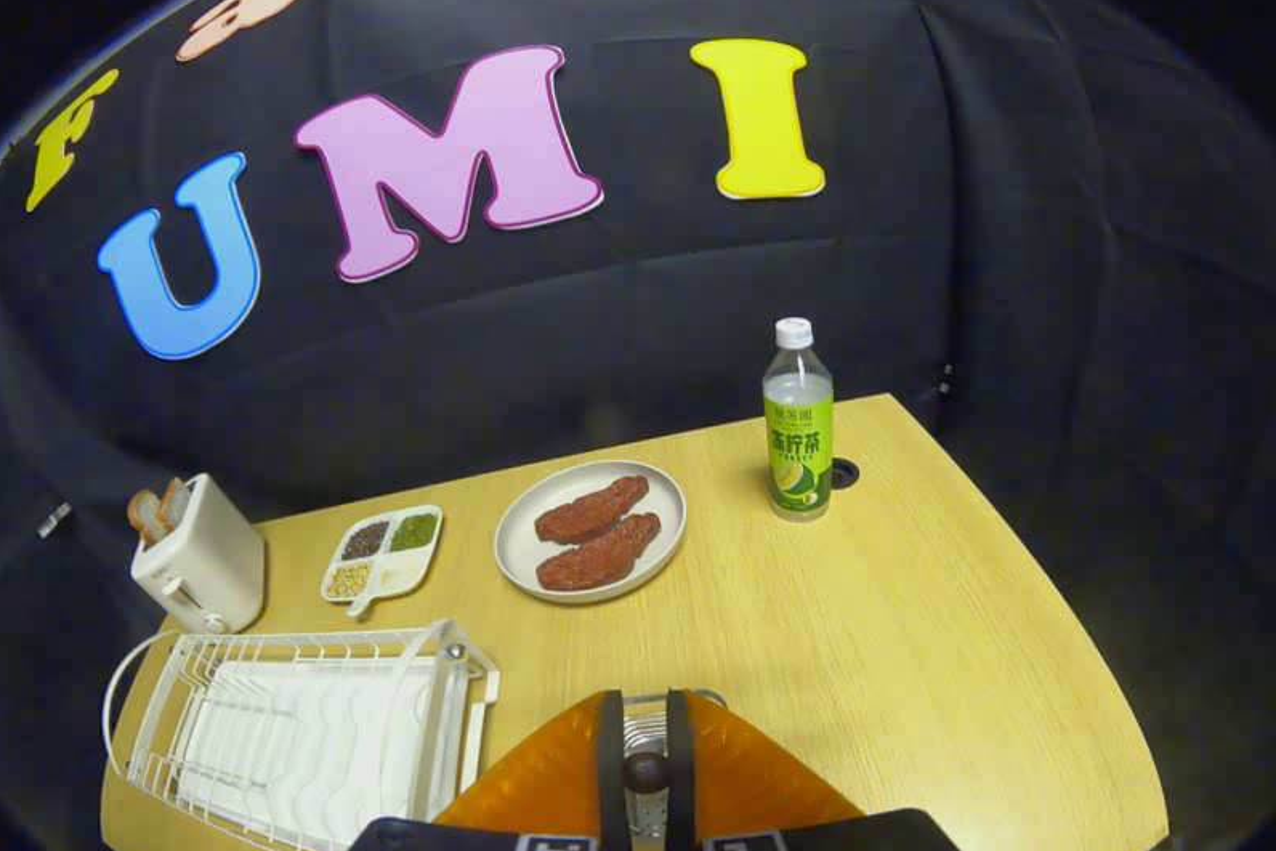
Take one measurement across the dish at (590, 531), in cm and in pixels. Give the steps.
Actual size ≈ 20.2 cm
Opposite edges: (502, 573), (679, 491)
Size in pixels = √((679 - 502)² + (573 - 491)²) = 195 px
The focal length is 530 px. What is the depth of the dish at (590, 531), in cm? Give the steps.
Depth = focal length · actual size / size in pixels = 530 · 20.2 / 195 = 54.9 cm
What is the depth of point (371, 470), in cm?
73.6
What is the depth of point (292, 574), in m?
0.59
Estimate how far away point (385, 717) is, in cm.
36.9
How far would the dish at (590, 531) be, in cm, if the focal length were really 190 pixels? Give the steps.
Depth = focal length · actual size / size in pixels = 190 · 20.2 / 195 = 19.7 cm
